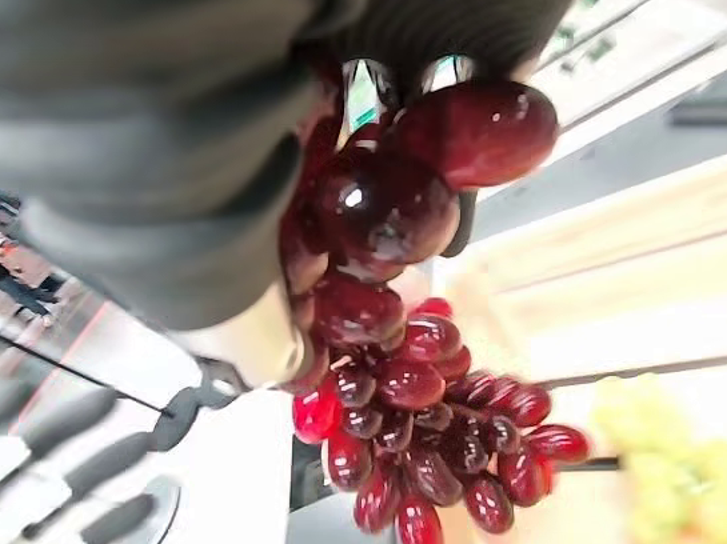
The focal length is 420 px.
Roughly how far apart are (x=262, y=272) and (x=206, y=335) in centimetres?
1.8

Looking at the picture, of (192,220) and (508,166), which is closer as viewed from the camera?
(192,220)

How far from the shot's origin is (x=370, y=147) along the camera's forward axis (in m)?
0.09

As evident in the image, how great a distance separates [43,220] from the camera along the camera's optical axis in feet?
0.17

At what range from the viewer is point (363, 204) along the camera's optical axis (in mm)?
84

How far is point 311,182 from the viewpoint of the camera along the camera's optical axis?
0.293 feet

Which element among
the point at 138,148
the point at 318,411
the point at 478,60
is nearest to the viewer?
the point at 138,148

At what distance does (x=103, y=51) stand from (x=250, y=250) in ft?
0.10

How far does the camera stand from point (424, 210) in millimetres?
84

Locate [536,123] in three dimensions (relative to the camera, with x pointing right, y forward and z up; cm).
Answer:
(3.1, 8.0, 2.7)

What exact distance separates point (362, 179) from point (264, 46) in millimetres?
38

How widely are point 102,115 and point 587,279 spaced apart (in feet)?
1.20

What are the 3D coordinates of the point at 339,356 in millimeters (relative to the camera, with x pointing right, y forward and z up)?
(-9, 157, -32)

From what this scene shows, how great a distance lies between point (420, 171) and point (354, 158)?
1.4 centimetres

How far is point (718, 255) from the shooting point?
1.024 feet

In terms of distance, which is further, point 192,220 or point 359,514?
point 359,514

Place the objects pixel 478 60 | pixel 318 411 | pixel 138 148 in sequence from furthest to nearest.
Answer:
pixel 318 411 > pixel 478 60 > pixel 138 148

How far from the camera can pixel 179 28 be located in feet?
0.13

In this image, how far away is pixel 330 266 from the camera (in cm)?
10.0

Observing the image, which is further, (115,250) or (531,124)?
(531,124)

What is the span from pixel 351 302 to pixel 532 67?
0.204 ft

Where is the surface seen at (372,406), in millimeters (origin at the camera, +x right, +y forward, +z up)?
(4, 165, -53)

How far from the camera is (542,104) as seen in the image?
81 millimetres
